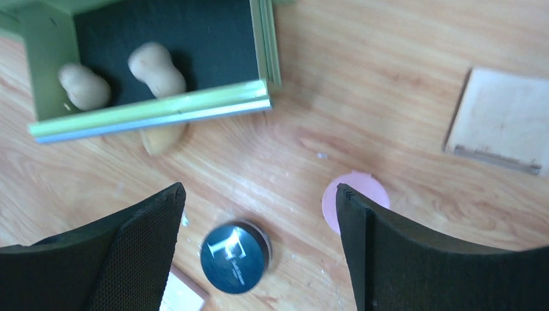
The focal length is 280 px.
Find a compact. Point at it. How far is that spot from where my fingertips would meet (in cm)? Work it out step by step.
Where the fingertips would meet: pixel (260, 190), depth ≈ 14.9 cm
Compact: pixel (234, 256), depth ≈ 24.9 cm
Forward = object depth - fingertip depth = 24.9 - 14.9 = 10.0 cm
Right of the fingertips ≈ -2.8 cm
Down from the fingertips ≈ 7.2 cm
Total distance = √(forward² + right² + down²) = √(10.0² + (-2.8)² + 7.2²) = 12.6 cm
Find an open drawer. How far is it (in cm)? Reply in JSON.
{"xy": [155, 113], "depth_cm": 22.4}
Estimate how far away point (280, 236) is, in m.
0.26
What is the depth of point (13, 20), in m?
0.26
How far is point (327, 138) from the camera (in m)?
0.25
